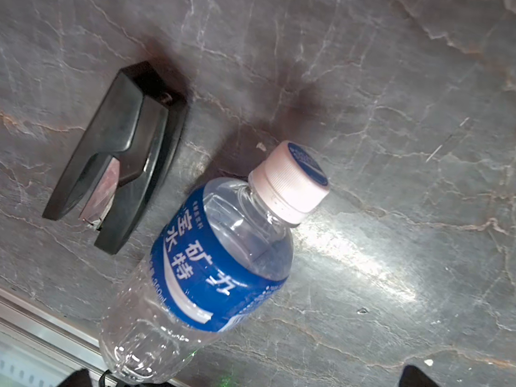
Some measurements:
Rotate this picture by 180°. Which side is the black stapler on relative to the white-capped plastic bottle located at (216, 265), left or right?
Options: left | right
right
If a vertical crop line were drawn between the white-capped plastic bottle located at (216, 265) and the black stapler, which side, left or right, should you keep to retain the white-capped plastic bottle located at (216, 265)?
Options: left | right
right
